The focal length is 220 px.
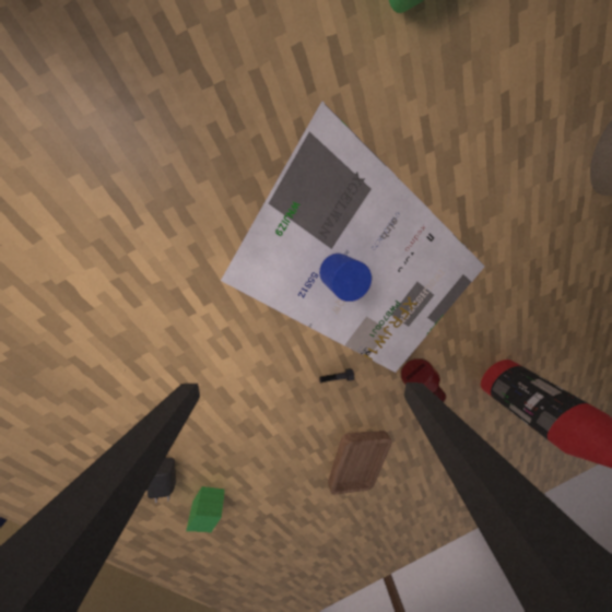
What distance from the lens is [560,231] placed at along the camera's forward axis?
0.247 m

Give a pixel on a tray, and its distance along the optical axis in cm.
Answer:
[359,461], 32.3 cm

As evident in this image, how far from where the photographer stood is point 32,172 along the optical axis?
0.143 meters

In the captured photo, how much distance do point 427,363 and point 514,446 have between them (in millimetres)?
347

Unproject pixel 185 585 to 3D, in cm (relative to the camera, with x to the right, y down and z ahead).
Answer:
(-19.3, 44.7, 35.5)

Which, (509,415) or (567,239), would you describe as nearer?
(567,239)

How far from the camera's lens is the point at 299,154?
0.154 metres

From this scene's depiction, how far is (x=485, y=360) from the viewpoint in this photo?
30.2cm

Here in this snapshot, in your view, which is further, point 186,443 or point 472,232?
point 186,443

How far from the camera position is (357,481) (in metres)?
0.341

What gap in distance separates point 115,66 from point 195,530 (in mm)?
430

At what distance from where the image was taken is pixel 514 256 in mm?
247

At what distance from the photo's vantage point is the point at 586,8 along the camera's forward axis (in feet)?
0.567

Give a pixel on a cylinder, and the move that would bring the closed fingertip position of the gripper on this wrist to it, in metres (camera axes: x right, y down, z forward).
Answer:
[345, 277], offset (0.029, -0.053, 0.068)

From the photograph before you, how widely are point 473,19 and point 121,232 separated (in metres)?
0.301

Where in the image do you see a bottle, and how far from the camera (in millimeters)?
(551,411), 243 millimeters

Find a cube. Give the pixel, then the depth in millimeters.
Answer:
(206,509), 262 millimeters

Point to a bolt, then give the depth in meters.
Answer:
(338,376), 0.247 meters

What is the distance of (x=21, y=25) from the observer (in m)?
0.121

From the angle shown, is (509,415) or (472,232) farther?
(509,415)

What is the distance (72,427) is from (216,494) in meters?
0.178

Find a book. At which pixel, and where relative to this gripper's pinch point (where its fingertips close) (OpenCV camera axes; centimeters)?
(362, 225), offset (4.7, -9.8, 9.3)

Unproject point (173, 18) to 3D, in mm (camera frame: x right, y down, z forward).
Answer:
(-79, -171, 131)
